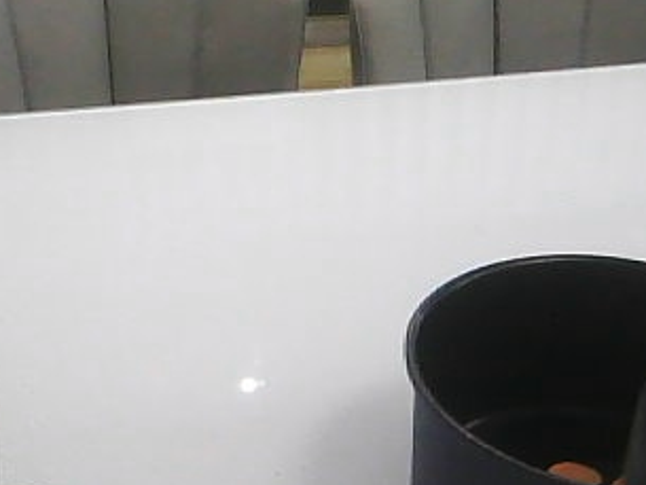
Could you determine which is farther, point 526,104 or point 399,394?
point 526,104

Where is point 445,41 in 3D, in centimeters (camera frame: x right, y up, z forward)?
(16.6, 27.3, 140.6)

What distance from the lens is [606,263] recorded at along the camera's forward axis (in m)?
0.481

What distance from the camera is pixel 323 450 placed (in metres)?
0.506

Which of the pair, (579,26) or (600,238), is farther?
(579,26)

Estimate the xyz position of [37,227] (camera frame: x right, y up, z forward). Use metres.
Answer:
(-0.197, 0.010, 0.717)

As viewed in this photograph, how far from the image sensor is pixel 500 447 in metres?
0.502

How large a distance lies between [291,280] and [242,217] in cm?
9.7

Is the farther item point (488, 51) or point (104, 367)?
point (488, 51)

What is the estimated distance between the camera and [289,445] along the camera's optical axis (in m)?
0.510

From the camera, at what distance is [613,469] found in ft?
1.602

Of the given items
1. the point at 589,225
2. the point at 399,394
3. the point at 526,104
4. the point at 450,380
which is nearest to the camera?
the point at 450,380

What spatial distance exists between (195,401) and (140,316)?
3.60 inches

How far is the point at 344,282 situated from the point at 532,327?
0.568ft

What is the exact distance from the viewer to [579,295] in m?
0.487

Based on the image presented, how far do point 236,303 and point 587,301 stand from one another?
0.735ft

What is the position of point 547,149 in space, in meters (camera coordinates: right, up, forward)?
(0.181, 0.075, 0.843)

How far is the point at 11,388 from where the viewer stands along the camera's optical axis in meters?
0.552

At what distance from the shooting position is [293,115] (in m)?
0.904

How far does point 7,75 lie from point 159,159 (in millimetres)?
508

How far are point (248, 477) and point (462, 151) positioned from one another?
1.374ft

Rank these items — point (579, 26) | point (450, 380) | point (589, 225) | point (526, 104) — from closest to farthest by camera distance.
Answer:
point (450, 380), point (589, 225), point (526, 104), point (579, 26)

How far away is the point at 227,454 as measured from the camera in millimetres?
504
